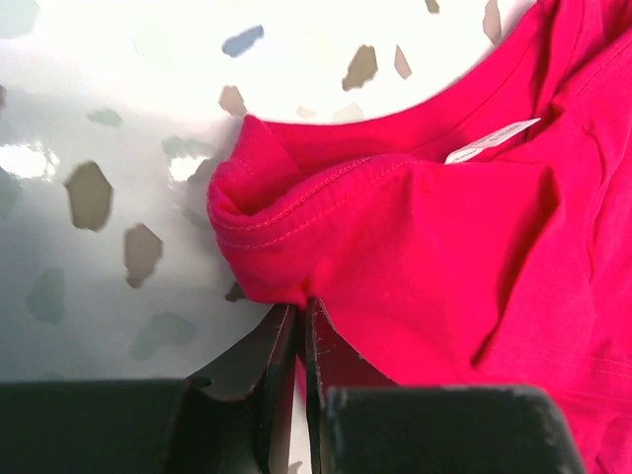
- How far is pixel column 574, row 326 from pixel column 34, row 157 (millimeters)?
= 267
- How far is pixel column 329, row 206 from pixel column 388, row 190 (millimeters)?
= 31
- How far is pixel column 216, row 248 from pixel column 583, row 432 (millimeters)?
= 259
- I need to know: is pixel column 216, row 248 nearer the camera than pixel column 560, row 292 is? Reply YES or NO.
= YES
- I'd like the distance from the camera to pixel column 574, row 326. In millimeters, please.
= 223
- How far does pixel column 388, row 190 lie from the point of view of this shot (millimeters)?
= 155
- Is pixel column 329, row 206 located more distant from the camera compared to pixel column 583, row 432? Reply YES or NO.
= NO
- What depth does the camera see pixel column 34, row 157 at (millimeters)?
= 108
